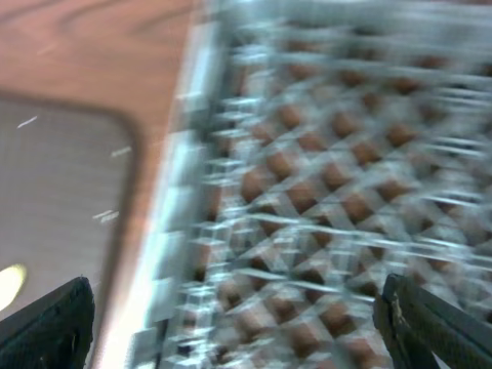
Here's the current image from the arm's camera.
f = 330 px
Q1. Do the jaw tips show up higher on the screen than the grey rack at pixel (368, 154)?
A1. No.

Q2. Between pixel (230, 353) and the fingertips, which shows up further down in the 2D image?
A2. In the 2D image, pixel (230, 353) appears further down.

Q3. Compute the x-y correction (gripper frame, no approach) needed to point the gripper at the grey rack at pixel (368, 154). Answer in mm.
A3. Aligning the claw with the grey rack at pixel (368, 154) in the tool frame takes 135 mm to the right and 40 mm down.

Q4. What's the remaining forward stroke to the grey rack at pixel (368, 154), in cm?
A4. Roughly 24.1 cm ahead of the tips.

